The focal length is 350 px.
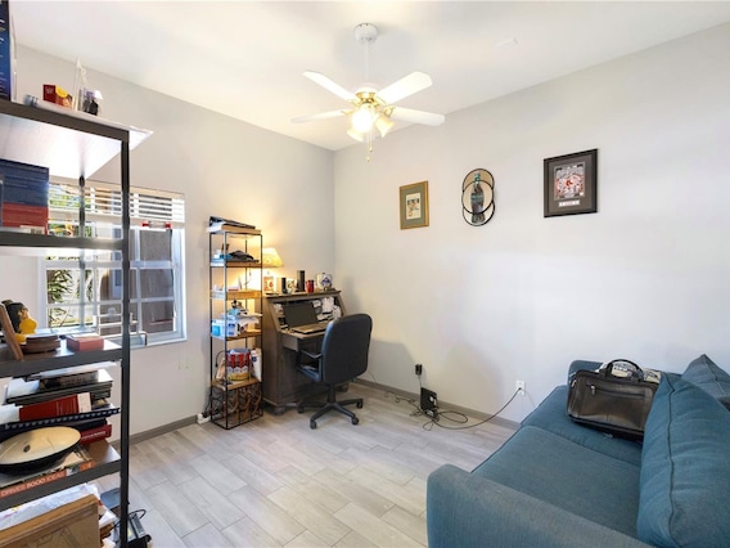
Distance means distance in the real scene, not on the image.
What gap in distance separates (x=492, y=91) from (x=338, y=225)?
90.2 inches

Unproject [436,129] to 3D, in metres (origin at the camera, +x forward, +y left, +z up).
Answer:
(3.43, -0.72, 1.44)

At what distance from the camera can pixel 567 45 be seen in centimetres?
229

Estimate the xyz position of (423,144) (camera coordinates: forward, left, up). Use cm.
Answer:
(355, -61, 133)

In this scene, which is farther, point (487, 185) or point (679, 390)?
point (487, 185)

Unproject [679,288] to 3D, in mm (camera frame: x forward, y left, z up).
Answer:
(2211, -2079, -97)

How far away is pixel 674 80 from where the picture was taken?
2.22 m

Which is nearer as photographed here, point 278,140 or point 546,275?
point 546,275

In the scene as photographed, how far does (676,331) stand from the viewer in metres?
2.22

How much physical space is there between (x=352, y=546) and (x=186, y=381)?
6.93 feet

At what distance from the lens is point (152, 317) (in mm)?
3088

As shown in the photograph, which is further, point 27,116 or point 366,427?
point 366,427

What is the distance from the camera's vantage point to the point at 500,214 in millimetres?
3020

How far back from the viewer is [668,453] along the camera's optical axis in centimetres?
107

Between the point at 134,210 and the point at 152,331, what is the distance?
1033 mm

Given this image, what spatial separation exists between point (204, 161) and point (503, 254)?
2847 millimetres

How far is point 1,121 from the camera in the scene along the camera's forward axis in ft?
3.42

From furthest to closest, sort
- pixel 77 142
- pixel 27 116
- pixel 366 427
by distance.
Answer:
pixel 366 427 > pixel 77 142 > pixel 27 116

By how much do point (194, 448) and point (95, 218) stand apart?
1.93 m

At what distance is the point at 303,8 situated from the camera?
6.49 feet

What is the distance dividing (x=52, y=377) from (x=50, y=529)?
0.50m

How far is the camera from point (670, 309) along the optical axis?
2.24 m

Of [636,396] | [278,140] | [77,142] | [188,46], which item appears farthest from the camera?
[278,140]
